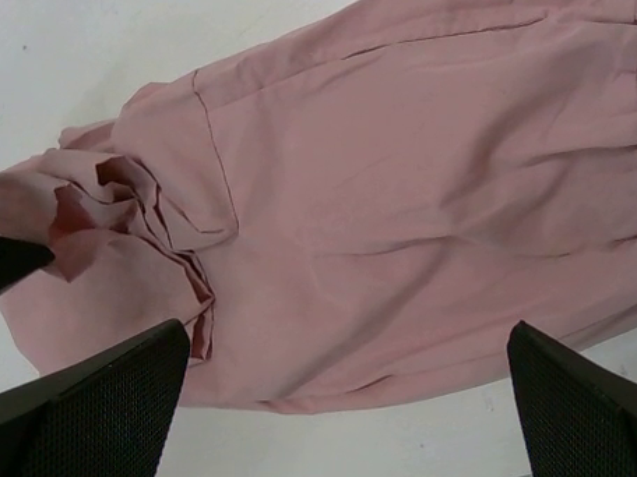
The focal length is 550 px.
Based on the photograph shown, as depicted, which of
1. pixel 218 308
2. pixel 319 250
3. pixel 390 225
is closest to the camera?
pixel 390 225

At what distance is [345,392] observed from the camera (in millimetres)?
418

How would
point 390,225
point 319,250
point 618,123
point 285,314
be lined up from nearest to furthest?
point 618,123 → point 390,225 → point 319,250 → point 285,314

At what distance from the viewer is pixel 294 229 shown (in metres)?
0.40

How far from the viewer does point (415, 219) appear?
1.046 feet

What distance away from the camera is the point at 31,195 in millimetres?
439

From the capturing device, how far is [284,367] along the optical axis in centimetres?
43.0

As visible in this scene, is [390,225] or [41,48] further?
[41,48]

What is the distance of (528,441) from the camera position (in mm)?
124

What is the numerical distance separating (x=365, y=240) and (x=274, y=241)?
9.1 cm

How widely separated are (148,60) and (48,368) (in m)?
0.31

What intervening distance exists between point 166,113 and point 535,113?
0.27 metres

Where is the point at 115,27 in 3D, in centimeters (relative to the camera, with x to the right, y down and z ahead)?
(-17.7, -18.5, 50.4)

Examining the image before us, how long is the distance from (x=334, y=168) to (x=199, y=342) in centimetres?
20.2

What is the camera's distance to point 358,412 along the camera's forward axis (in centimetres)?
42.9

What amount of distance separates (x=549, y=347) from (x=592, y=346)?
246mm

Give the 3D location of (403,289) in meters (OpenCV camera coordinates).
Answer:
(0.058, 0.035, 0.372)

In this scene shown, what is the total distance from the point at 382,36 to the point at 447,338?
201 mm

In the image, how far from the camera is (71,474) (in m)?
0.09

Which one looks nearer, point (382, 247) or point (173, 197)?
point (382, 247)

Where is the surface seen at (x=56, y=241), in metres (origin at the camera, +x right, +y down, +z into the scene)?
(-0.207, 0.003, 0.453)

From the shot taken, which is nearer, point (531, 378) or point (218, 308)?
point (531, 378)

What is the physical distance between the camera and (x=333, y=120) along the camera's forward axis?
36.4 centimetres
